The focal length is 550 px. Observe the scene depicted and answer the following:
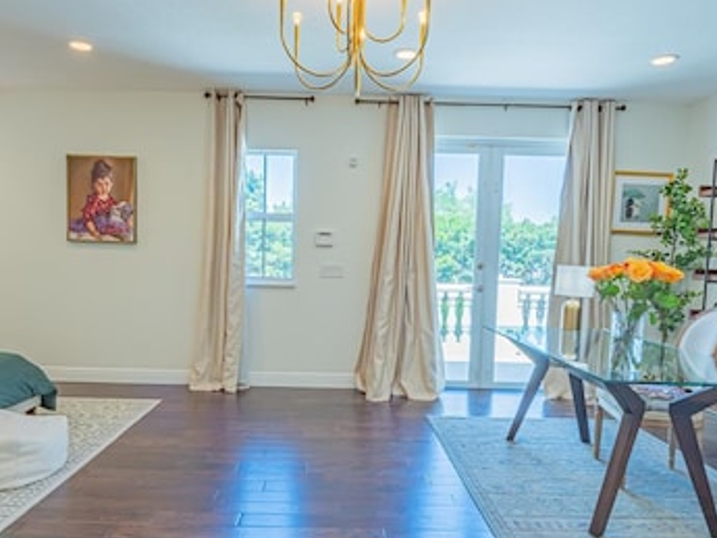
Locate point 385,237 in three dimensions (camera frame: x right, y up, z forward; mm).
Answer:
(225, 260, 4913)

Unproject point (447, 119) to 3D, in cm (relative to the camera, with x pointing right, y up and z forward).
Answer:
(79, 133, 511)

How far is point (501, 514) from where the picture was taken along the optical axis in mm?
2547

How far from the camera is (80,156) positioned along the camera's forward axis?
494 cm

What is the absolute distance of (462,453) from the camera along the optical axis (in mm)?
3351

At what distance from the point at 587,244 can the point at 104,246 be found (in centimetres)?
434

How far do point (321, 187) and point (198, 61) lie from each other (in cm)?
147

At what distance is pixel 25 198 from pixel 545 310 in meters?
4.89

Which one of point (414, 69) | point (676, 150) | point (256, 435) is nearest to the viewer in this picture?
point (256, 435)

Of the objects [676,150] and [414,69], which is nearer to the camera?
[414,69]

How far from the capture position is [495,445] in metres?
3.53

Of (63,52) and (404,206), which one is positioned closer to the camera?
(63,52)

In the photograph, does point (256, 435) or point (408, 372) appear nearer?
point (256, 435)

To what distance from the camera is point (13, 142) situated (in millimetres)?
4922

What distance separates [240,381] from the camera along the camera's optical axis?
16.2 feet

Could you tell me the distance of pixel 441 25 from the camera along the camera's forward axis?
139 inches

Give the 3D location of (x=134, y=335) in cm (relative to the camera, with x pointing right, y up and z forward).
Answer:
(-210, -63, 500)

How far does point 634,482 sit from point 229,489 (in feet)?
7.13

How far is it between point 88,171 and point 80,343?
5.19 feet

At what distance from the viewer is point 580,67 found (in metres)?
4.24

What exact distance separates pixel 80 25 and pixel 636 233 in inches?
186

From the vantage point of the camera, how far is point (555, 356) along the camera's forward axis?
289cm

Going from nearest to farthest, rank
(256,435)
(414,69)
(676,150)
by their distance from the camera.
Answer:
(256,435), (414,69), (676,150)
